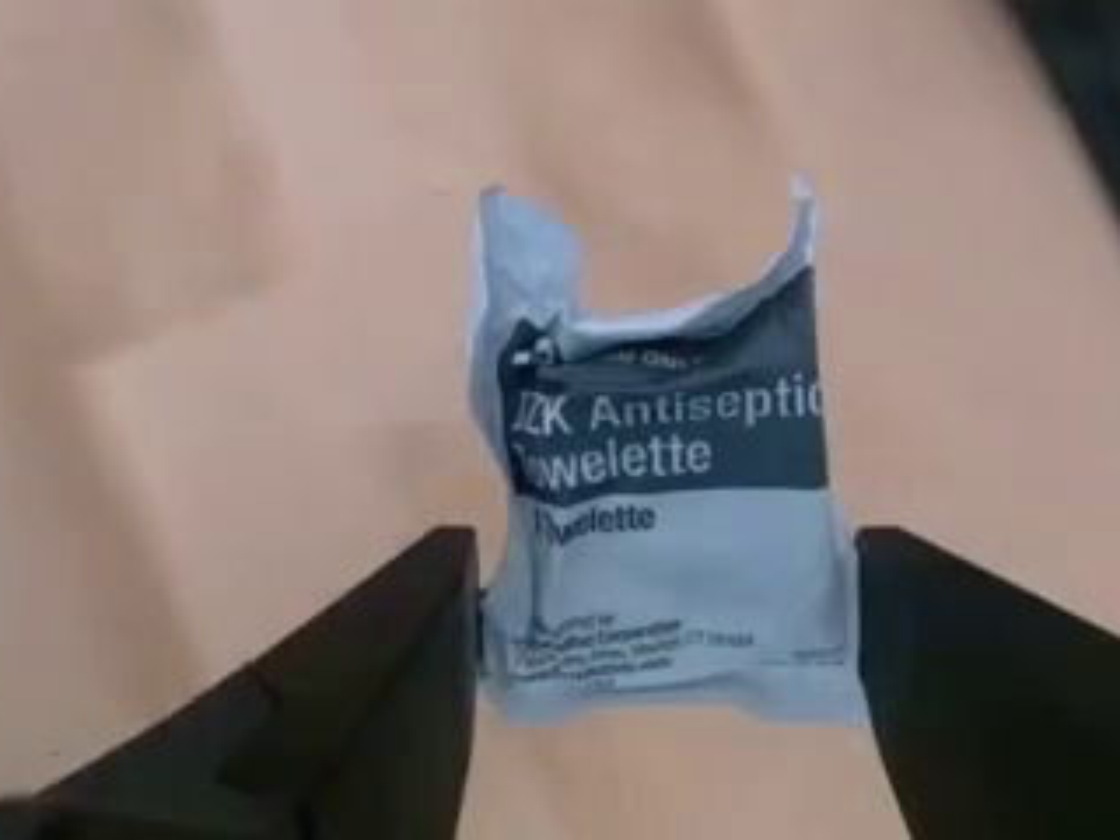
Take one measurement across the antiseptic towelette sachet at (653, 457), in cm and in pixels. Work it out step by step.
Actual span ≈ 3.0 cm
Endpoints: (497, 463), (822, 451)
Span in pixels = √((822 − 497)² + (463 − 451)²) = 325 px
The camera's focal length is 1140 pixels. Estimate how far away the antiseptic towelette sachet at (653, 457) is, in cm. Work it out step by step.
Distance = focal length × actual span / span in pixels = 1140 × 3.0 / 325 = 10.5 cm
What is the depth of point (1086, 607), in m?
0.224
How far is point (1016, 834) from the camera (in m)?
0.076
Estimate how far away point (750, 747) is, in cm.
21.5
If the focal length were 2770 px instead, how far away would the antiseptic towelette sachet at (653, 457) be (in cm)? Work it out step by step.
Distance = focal length × actual span / span in pixels = 2770 × 3.0 / 325 = 25.6 cm
